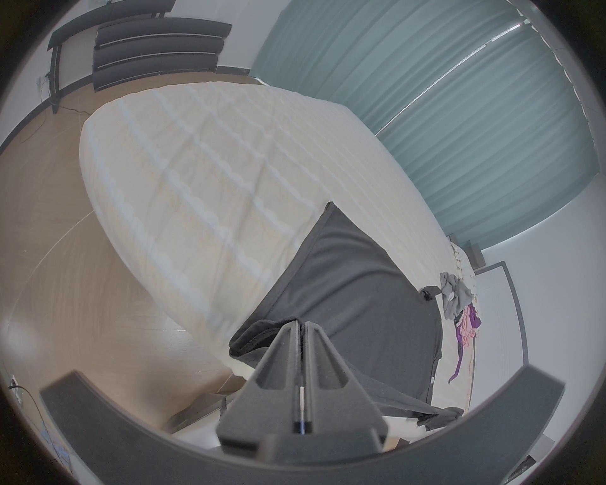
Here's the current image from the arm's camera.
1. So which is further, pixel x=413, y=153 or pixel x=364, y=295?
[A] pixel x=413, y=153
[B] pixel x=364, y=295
A
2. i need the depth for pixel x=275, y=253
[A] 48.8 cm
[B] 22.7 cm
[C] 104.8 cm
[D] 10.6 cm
B
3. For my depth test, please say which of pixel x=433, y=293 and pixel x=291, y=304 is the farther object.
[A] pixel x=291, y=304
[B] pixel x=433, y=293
B
